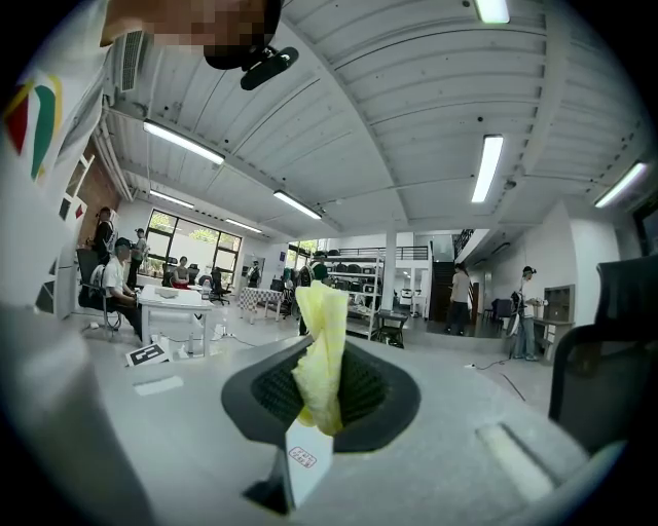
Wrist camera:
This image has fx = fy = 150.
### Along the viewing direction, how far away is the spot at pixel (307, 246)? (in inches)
approximately 214.3 in

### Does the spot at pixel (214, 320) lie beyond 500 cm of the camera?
no

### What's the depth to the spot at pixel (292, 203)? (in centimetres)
approximately 274.0 cm

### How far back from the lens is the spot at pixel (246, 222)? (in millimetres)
approximately 4559 mm

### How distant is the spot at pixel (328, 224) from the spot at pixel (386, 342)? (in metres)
approximately 3.037 m

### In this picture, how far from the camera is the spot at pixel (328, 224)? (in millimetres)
approximately 4043 mm

